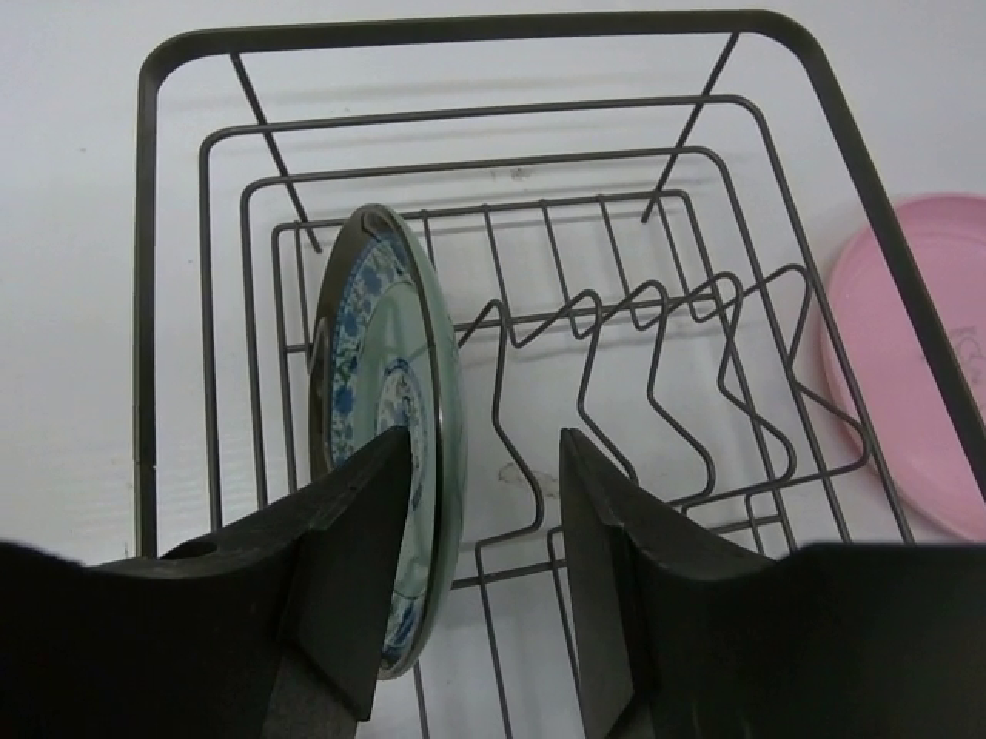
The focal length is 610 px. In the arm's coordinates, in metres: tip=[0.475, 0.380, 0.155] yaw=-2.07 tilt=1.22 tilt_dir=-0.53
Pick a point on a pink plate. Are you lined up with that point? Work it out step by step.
Pink plate: at (943, 227)
Spot straight below the gripper: (473, 507)
Error right in the image: about 0.268 m
Error up in the image: about 0.161 m
Image right, in the arm's axes = (cos(yaw), sin(yaw)) = (cos(-2.07), sin(-2.07)) = (-0.479, -0.878)
Image up, in the arm's axes = (-sin(yaw), cos(yaw)) = (0.878, -0.479)
Move = error right * image right + error up * image up = 0.268 * (-0.479, -0.878) + 0.161 * (0.878, -0.479) = (0.013, -0.312) m
New position = tip + move = (0.475, 0.380) + (0.013, -0.312) = (0.488, 0.068) m
Length of the move = sqrt(0.013^2 + (-0.312)^2) = 0.312 m
Lined up (within 0.02 m)? 0.312 >= 0.02, so no
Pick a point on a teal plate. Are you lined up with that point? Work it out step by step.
Teal plate: at (385, 361)
Spot straight below the gripper: (473, 507)
Error right in the image: about -0.033 m
Error up in the image: about 0.040 m
Image right, in the arm's axes = (cos(yaw), sin(yaw)) = (cos(-2.07), sin(-2.07)) = (-0.479, -0.878)
Image up, in the arm's axes = (-sin(yaw), cos(yaw)) = (0.878, -0.479)
Move = error right * image right + error up * image up = -0.033 * (-0.479, -0.878) + 0.040 * (0.878, -0.479) = (0.051, 0.010) m
New position = tip + move = (0.475, 0.380) + (0.051, 0.010) = (0.526, 0.390) m
Length of the move = sqrt(0.051^2 + 0.010^2) = 0.052 m
Lined up (within 0.02 m)? 0.052 >= 0.02, so no
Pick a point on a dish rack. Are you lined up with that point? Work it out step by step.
Dish rack: at (632, 280)
Spot straight below the gripper: (473, 507)
Error right in the image: about 0.081 m
Error up in the image: about 0.118 m
Image right, in the arm's axes = (cos(yaw), sin(yaw)) = (cos(-2.07), sin(-2.07)) = (-0.479, -0.878)
Image up, in the arm's axes = (-sin(yaw), cos(yaw)) = (0.878, -0.479)
Move = error right * image right + error up * image up = 0.081 * (-0.479, -0.878) + 0.118 * (0.878, -0.479) = (0.065, -0.128) m
New position = tip + move = (0.475, 0.380) + (0.065, -0.128) = (0.540, 0.252) m
Length of the move = sqrt(0.065^2 + (-0.128)^2) = 0.144 m
Lined up (within 0.02 m)? 0.144 >= 0.02, so no
